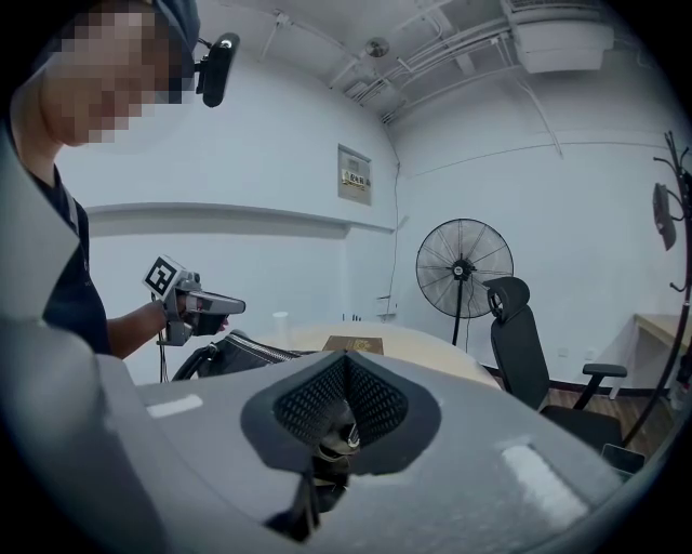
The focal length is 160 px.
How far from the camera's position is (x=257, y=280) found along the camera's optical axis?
1.101 metres

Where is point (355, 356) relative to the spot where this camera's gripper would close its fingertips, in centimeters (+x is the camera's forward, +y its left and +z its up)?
(-0.7, -1.2, -0.4)

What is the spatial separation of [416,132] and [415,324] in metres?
2.303

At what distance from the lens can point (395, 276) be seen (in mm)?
1906

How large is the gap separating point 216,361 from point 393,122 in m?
2.784

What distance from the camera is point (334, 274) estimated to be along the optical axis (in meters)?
1.526

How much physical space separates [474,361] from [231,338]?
2.434 feet

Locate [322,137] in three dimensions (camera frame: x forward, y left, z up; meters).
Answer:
(1.206, 0.218, 1.175)

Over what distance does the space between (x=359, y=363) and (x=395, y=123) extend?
2691 mm

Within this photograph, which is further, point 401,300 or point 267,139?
point 401,300

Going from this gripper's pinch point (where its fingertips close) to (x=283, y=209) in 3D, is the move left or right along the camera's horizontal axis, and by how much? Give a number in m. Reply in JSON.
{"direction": "left", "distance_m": 0.439}

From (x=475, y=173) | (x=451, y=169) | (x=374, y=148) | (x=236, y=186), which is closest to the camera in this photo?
(x=236, y=186)

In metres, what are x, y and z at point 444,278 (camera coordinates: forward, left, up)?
(1.248, -0.820, -0.071)

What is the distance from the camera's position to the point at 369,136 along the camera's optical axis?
1558 mm

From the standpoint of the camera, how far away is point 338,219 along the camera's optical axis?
1374 millimetres

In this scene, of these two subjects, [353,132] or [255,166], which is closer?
[255,166]

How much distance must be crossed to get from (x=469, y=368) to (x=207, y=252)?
1499 millimetres

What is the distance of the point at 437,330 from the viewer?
5.071 ft

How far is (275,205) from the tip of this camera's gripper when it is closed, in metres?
1.154

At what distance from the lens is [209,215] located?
0.868m

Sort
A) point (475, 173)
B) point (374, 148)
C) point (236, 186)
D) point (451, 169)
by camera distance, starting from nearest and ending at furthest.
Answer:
point (236, 186) < point (475, 173) < point (451, 169) < point (374, 148)

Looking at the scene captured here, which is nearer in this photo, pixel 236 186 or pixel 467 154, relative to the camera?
pixel 236 186

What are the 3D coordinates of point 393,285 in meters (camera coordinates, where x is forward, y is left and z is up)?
(1.885, -0.543, -0.178)

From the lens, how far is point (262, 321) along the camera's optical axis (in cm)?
111.9

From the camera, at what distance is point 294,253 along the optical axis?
1.276 meters

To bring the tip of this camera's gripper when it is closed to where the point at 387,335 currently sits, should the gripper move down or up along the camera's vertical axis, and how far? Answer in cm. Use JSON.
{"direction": "down", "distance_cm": 27.0}

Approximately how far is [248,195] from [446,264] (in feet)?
5.103
